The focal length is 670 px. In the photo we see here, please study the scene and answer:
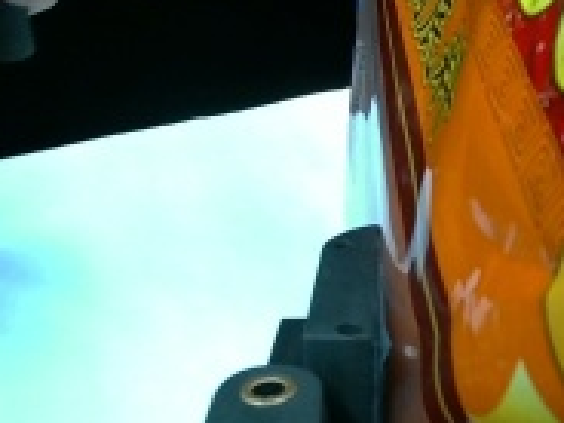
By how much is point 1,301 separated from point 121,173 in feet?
0.467

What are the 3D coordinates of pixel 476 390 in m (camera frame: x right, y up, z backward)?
(0.019, -0.018, -0.063)

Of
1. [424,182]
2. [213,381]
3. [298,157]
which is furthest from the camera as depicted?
[298,157]

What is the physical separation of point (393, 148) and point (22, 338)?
394mm

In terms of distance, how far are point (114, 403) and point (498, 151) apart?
362 millimetres

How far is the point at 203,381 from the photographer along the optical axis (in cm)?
39.3

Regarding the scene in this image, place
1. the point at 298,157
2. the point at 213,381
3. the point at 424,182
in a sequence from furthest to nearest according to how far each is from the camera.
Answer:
the point at 298,157 → the point at 213,381 → the point at 424,182

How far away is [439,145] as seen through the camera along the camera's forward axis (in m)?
0.076

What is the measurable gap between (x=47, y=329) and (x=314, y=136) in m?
0.262

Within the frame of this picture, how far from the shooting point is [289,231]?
0.487 m

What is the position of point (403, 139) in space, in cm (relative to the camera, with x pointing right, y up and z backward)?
(1.6, 1.0, -8.8)

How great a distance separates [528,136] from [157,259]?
434 mm

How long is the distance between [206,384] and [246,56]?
3.382ft

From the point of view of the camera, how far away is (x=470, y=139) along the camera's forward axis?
69 mm

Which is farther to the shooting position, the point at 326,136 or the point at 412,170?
the point at 326,136

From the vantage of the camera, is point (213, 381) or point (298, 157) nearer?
point (213, 381)

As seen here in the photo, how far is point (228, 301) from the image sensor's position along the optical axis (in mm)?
440

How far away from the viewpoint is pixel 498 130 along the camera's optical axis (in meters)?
0.064

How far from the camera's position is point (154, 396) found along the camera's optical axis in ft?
1.276

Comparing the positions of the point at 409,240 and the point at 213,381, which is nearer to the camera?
the point at 409,240

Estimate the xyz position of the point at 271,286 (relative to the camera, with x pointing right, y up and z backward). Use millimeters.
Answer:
(-5, -50, -445)

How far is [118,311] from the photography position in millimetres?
444

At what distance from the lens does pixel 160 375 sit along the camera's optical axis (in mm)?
400
